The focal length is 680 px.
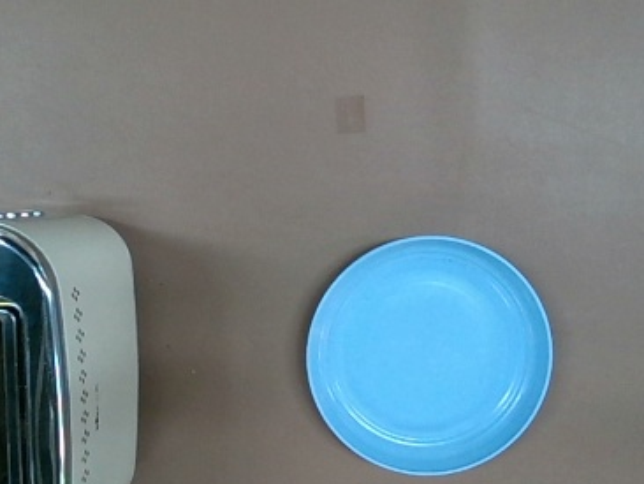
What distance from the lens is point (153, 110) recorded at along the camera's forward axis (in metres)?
0.554

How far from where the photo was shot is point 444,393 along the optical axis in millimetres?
565

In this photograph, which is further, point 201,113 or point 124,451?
point 201,113

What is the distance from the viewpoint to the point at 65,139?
55.5 cm

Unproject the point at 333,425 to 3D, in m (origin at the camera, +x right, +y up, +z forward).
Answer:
(0.009, -0.150, 0.551)

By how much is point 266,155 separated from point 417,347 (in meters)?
0.201

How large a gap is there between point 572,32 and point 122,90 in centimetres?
36.4

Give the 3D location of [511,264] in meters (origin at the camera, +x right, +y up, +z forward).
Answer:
(0.155, -0.019, 0.566)

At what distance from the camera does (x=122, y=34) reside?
54.9cm

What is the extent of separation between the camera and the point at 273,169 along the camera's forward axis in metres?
0.559

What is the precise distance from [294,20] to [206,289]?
0.750 feet

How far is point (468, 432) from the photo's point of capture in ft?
1.848

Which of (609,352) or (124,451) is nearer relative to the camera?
(124,451)

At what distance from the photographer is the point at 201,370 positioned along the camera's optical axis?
57.0 cm

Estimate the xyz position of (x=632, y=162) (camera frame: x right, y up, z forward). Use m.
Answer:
(0.252, 0.064, 0.563)

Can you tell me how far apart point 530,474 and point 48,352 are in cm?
41.2

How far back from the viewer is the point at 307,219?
1.844 feet

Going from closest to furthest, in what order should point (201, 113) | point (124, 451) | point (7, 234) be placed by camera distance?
point (7, 234), point (124, 451), point (201, 113)

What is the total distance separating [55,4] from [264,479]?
42.9 centimetres

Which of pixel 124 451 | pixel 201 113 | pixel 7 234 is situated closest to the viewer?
pixel 7 234

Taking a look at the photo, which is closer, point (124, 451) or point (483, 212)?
point (124, 451)

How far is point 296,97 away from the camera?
55.5 cm

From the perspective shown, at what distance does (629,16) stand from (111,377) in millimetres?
487
